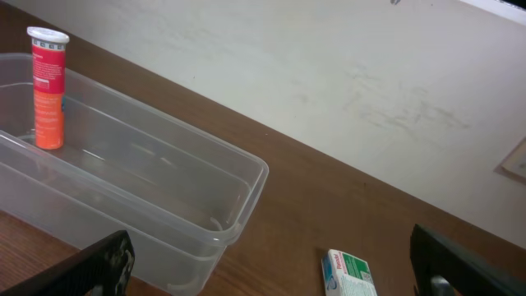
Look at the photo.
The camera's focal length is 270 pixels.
Prompt: Looking at the wrist camera feed, what's the up/down separation between the white cap and the gripper's pointing line? A rough figure will do. Tell me briefly.
Response: It's 64 millimeters up.

Prompt: For the next grasp on the white cap, shift left or shift right? Tell me briefly.
Response: The white cap? left.

Prompt: How far away along the pointing direction is the white cap from the gripper fingertips? A rough figure will do. Tell me briefly.
Response: Roughly 220 millimeters ahead of the tips.

